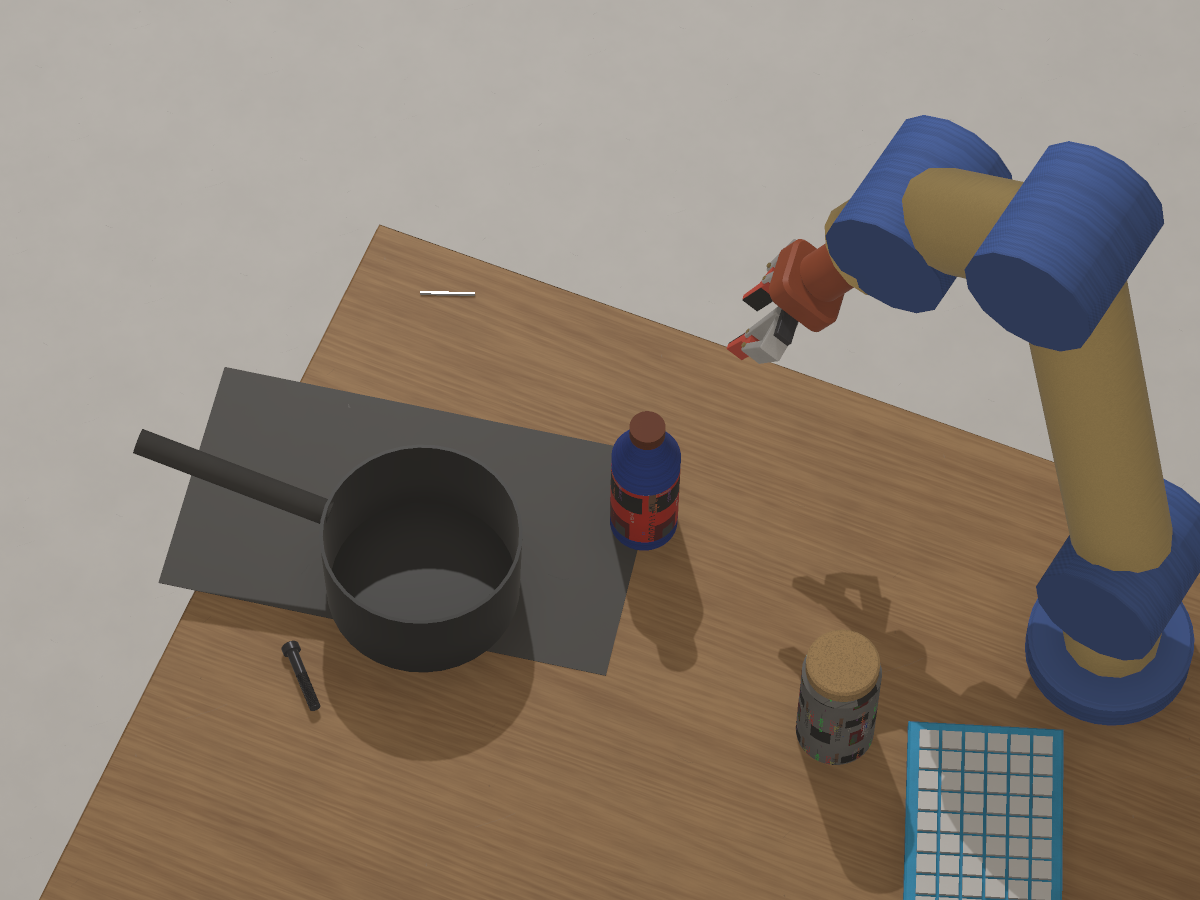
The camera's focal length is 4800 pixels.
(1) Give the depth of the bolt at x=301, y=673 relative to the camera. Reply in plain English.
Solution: In camera coordinates, the bolt at x=301, y=673 has a depth of 404cm.
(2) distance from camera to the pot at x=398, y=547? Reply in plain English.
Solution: Along the camera's viewing axis, the pot at x=398, y=547 is 410cm out.
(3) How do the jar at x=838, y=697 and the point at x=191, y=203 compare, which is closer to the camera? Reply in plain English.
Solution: For the jar at x=838, y=697 versus the point at x=191, y=203, closer to the camera is the jar at x=838, y=697.
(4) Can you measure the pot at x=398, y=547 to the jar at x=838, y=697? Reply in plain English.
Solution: Taking depth into account, the pot at x=398, y=547 and the jar at x=838, y=697 are 43cm apart.
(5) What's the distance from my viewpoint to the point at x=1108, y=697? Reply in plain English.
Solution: The depth at the point at x=1108, y=697 is 401cm.
